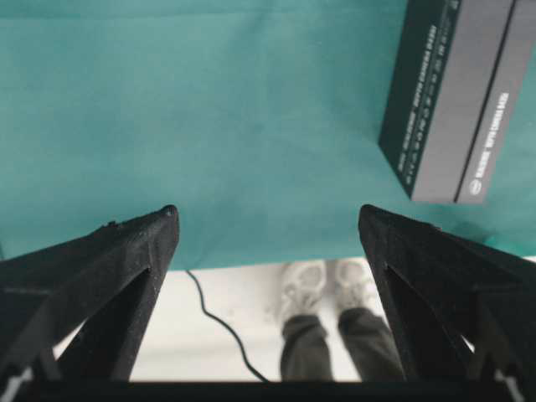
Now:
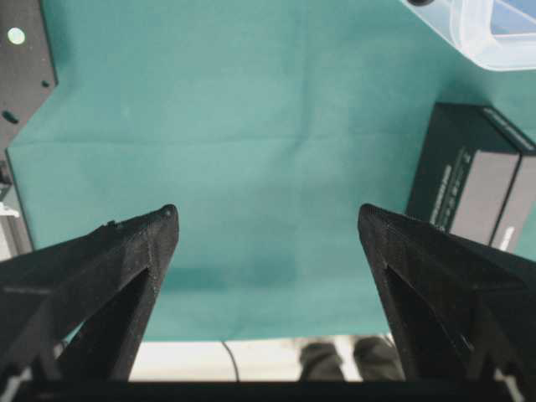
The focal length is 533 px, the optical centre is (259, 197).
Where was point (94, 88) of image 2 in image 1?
out of view
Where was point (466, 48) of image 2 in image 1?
out of view
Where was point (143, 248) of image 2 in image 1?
on the gripper
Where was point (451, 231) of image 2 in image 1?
[438, 93]
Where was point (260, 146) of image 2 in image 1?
[215, 15]
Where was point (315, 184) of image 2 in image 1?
[280, 64]
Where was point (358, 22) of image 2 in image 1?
out of view
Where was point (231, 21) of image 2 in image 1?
out of view
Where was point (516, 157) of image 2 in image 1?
out of view
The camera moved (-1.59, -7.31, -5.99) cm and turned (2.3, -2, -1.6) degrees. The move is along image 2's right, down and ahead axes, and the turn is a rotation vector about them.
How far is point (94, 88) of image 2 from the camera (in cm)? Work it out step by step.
Same point in image 1: out of view, so can't triangulate
Depth by eye ≈ 41.1 cm
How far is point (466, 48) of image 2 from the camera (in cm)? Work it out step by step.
Same point in image 1: out of view, so can't triangulate
Depth by eye ≈ 24.5 cm
